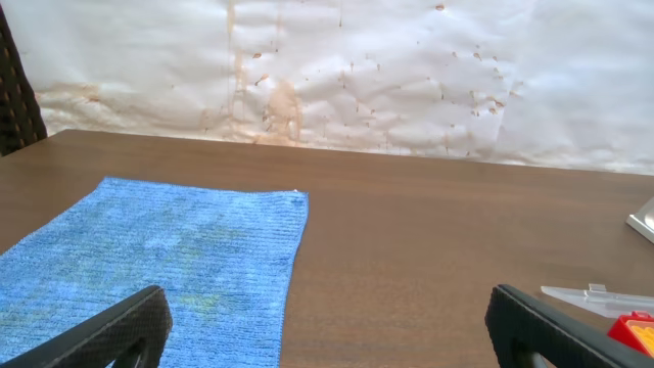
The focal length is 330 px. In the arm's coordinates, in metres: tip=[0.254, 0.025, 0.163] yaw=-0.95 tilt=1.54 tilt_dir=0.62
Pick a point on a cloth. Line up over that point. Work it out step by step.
Cloth: pixel (200, 241)
Going straight down, the gripper lands: below the image
Offset right in the image: about -0.139 m
Offset up in the image: about 0.221 m
Image right, in the arm's axes = (cos(yaw), sin(yaw)) = (cos(-0.95), sin(-0.95)) = (0.582, -0.813)
Image up, in the arm's axes = (-sin(yaw), cos(yaw)) = (0.813, 0.582)
Move = offset right * image right + offset up * image up = -0.139 * (0.582, -0.813) + 0.221 * (0.813, 0.582) = (0.099, 0.242) m
New position = tip + move = (0.254, 0.025) + (0.099, 0.242) = (0.353, 0.267) m
Distance to move = sqrt(0.099^2 + 0.242^2) = 0.261 m
Lined up to begin with (within 0.02 m)? 0.261 >= 0.02, so no
